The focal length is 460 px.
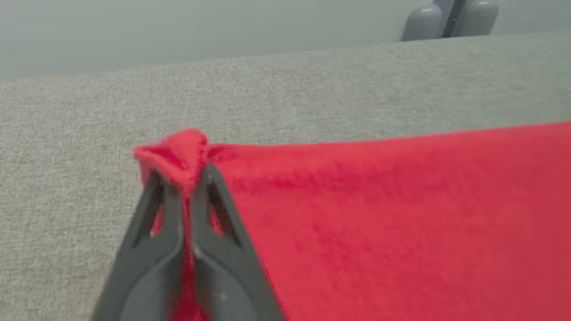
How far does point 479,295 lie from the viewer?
15.4 centimetres

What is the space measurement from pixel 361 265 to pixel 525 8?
52.5 centimetres

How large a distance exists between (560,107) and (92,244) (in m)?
0.218

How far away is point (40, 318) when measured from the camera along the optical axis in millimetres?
139

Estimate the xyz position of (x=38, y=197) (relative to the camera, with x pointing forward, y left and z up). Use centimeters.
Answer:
(17.2, 9.7, -1.6)

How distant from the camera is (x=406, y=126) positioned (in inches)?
8.69

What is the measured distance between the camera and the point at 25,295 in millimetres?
143

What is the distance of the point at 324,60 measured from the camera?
0.873 feet

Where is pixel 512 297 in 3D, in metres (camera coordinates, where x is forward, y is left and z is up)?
(0.154, -0.065, -0.039)

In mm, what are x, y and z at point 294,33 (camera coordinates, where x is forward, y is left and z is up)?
(510, -10, 139)

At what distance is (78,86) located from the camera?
0.235 metres

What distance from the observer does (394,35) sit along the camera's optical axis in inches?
21.40

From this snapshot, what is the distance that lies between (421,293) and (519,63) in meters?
0.179

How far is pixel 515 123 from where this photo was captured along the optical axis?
227 millimetres

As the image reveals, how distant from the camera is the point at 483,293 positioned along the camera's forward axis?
15.4cm

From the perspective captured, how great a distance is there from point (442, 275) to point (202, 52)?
1.306 ft
